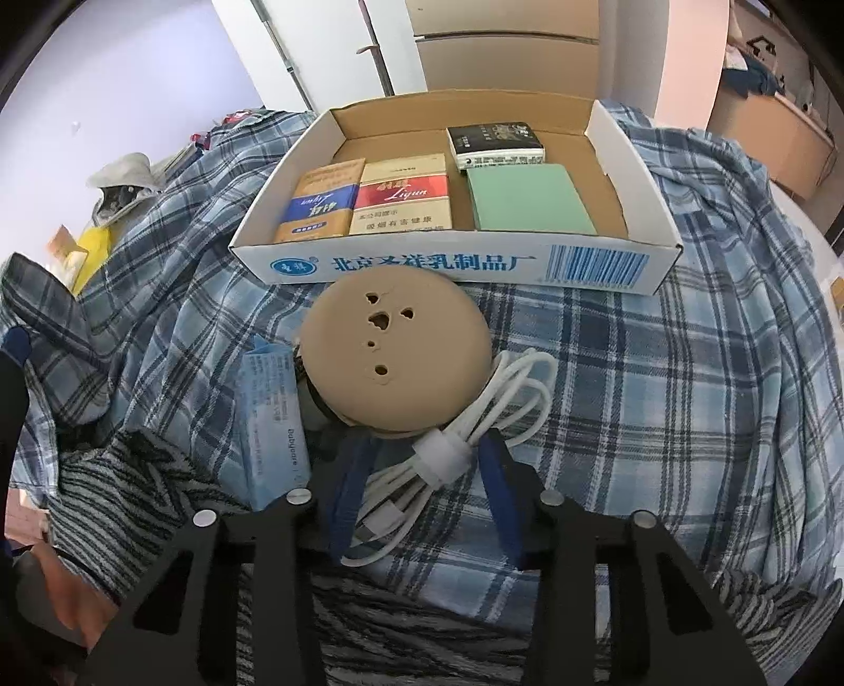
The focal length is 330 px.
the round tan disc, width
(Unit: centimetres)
approx. 7.8cm
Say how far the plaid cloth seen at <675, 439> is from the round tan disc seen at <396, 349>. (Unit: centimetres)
approx. 13.7cm
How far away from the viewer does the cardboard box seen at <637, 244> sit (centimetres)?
approx. 11.1cm
